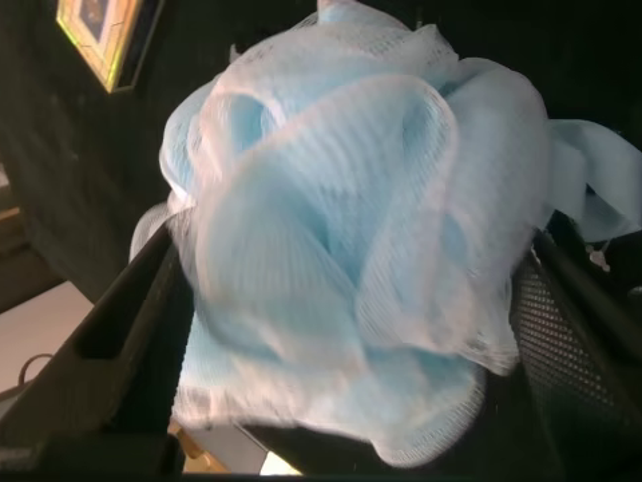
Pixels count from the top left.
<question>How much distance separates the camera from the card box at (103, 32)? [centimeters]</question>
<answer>Approximately 26.2 centimeters.</answer>
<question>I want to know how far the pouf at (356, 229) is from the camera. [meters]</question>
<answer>Approximately 0.098 meters.</answer>
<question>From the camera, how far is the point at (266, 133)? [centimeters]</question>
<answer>Approximately 10.4 centimeters.</answer>
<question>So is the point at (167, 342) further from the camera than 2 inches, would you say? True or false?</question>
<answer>True.</answer>
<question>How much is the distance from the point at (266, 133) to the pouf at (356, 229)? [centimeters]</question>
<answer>Approximately 3.2 centimeters.</answer>
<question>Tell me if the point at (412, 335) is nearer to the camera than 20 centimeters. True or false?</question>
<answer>True.</answer>
